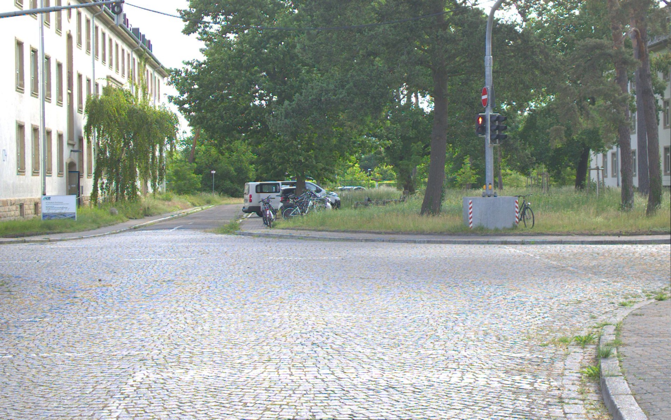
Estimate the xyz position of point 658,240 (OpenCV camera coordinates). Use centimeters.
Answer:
(846, 91, 3119)

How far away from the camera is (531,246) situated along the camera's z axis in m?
28.3

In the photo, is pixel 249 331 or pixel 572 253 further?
pixel 572 253

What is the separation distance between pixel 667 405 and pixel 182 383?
356cm

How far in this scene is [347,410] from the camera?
818cm

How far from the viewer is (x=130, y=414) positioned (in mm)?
7836

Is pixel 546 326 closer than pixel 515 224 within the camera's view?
Yes

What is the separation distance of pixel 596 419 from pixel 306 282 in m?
10.7

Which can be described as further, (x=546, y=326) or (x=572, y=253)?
(x=572, y=253)

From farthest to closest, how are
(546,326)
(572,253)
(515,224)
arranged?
(515,224), (572,253), (546,326)

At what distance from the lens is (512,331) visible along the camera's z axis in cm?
1258

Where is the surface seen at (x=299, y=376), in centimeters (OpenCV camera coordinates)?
(-27, 134, 951)

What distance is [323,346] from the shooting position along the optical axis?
11.2m

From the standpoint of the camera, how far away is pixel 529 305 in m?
15.3

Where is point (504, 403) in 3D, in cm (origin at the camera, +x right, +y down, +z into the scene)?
(122, 140, 855)

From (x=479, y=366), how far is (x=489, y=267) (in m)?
11.7

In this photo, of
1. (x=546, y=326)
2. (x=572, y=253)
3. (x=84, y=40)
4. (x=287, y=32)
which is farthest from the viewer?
(x=84, y=40)

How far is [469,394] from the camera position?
8898 millimetres

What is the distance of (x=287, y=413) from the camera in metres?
7.95

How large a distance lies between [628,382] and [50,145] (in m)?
47.9

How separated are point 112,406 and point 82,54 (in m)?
56.8

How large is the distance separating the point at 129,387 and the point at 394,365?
2.39 metres

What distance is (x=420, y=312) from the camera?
14354mm
